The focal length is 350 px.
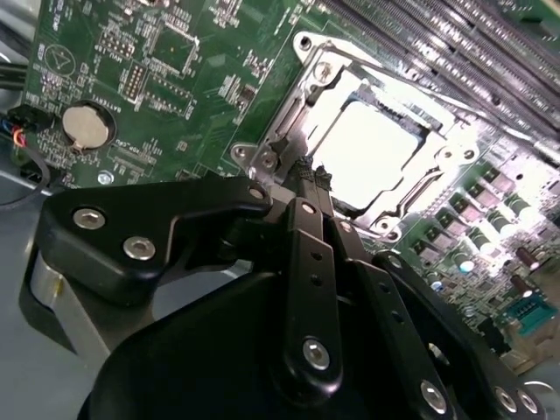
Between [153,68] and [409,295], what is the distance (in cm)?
13.3

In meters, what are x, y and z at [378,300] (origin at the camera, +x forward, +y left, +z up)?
(0.086, -0.025, -0.023)

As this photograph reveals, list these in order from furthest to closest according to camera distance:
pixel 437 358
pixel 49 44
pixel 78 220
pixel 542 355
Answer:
pixel 542 355
pixel 49 44
pixel 437 358
pixel 78 220

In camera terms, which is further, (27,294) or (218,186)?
(218,186)

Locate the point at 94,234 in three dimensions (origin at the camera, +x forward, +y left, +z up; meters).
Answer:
(0.070, 0.037, -0.005)

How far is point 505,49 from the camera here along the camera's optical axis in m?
0.140

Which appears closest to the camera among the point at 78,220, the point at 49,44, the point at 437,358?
the point at 78,220

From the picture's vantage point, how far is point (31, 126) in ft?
0.477

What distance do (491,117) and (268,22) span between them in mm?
107

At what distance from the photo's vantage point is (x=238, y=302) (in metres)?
0.076

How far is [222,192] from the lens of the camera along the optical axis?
105 mm

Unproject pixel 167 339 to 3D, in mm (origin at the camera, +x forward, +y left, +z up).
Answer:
(61, 19, -23)

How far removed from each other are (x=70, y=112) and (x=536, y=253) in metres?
0.250

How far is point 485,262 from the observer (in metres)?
0.201

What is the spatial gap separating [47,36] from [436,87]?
0.535 ft

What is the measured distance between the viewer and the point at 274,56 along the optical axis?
5.65 inches

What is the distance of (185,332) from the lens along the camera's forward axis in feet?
0.208

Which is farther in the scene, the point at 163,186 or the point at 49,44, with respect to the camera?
the point at 49,44

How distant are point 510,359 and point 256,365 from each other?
0.213 metres

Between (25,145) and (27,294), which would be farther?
(25,145)

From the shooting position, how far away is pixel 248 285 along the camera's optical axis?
8.2 centimetres

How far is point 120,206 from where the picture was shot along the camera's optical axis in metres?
0.080
